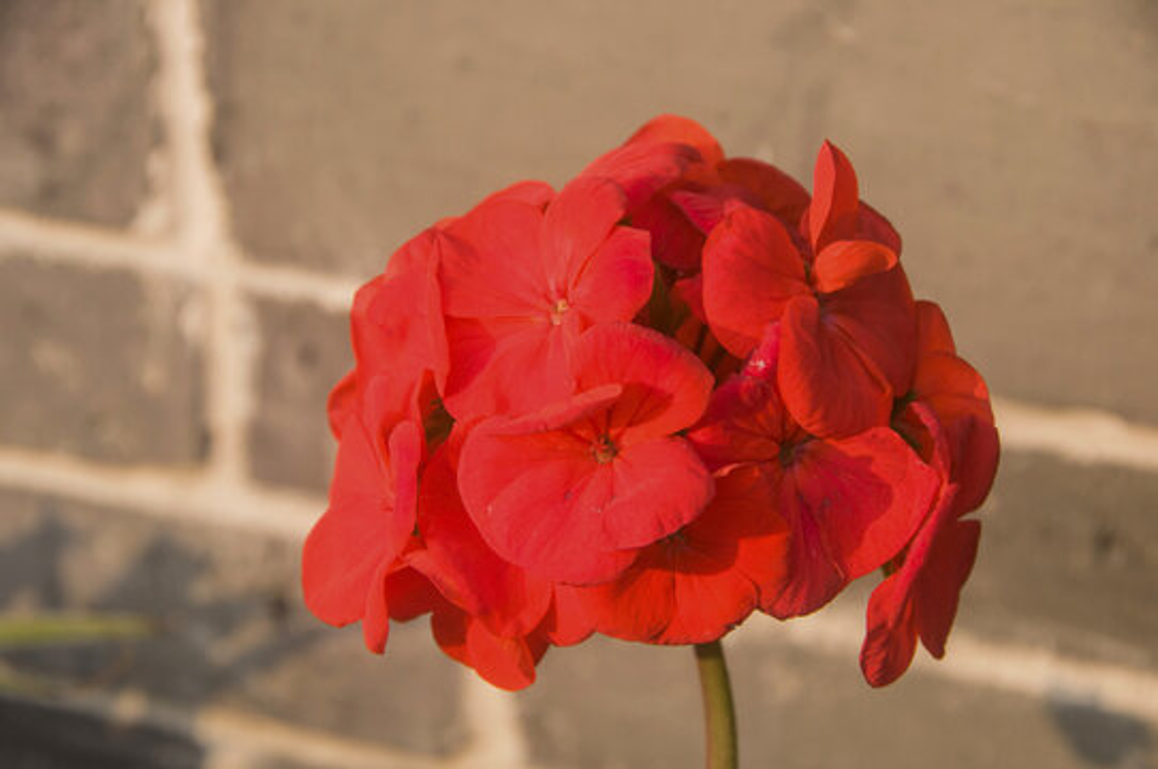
grip width for the red flower cluster at <650, 419> (m): 0.103
depth of the red flower cluster at <650, 419> (m): 0.236
